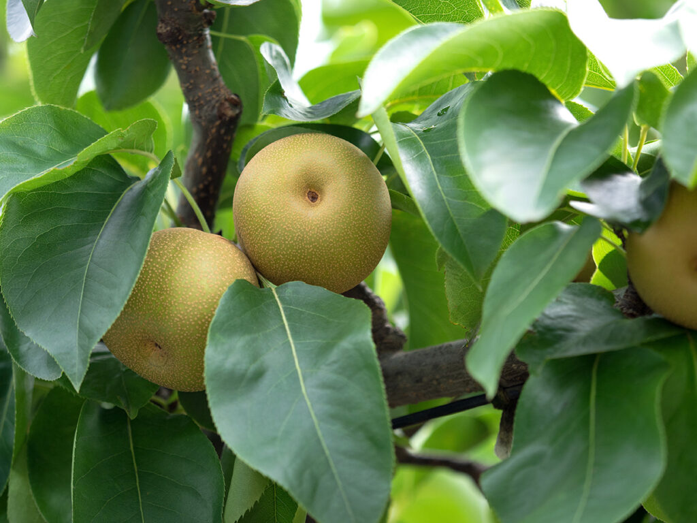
Give me a length estimate for the yellow-green pear near column 175, row 306. I need it in millimeters. Roughly is fine. Answer in JSON.
Answer:
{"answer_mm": 75}
Edge to edge, how wide is the small branch near column 438, row 373? I need it in millimeters. Roughly is fine. Answer in JSON.
Answer:
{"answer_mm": 29}
what's the real distance the green leaf near column 484, row 53 to the small branch near column 438, row 373
I need it in millimeters. Roughly is fine. Answer in JSON.
Answer:
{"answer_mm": 195}
Please compute the straight-line distance between the leaf stem near column 193, row 205 and the yellow-green pear near column 175, row 306. I need it in millimeters. Roughly is fine. Answer in JSON.
Answer:
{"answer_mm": 89}
